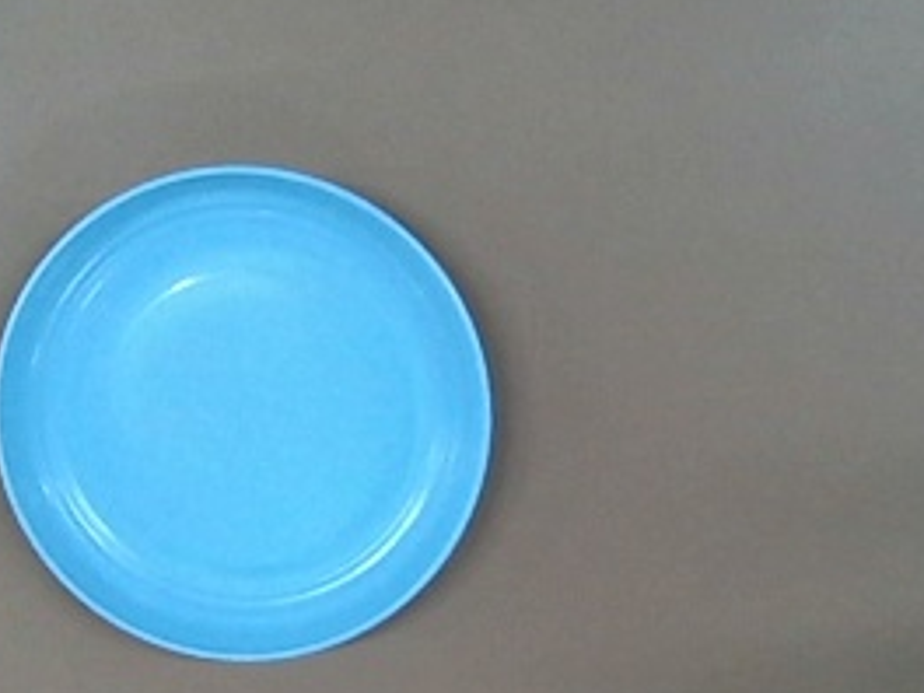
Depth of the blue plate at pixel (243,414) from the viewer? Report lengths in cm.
Its depth is about 55.8 centimetres.
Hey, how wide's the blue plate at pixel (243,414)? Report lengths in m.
0.200 metres or so.
